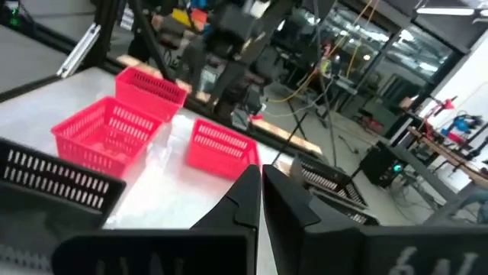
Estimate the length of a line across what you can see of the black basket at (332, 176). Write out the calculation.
Real size ≈ 15.6 cm
Edges: (291, 165), (357, 190)
Size in the image = sqrt((357 - 291)^2 + (190 - 165)^2) = 71 px
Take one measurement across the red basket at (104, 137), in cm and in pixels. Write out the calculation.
Real size ≈ 13.0 cm
Edges: (68, 118), (140, 153)
Size in the image = sqrt((140 - 68)^2 + (153 - 118)^2) = 80 px
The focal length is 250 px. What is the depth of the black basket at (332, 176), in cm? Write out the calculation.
Distance from the camera = focal length * real size / size in the image = 250 * 15.6 / 71 = 54.9 cm
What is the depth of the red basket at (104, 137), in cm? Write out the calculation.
Distance from the camera = focal length * real size / size in the image = 250 * 13.0 / 80 = 40.6 cm
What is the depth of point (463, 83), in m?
3.610
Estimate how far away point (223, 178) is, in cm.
50.7
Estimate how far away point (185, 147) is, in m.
0.536
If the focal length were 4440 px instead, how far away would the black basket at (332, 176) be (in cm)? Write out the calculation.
Distance from the camera = focal length * real size / size in the image = 4440 * 15.6 / 71 = 975.5 cm
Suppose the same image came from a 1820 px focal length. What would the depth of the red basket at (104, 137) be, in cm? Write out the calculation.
Distance from the camera = focal length * real size / size in the image = 1820 * 13.0 / 80 = 295.8 cm
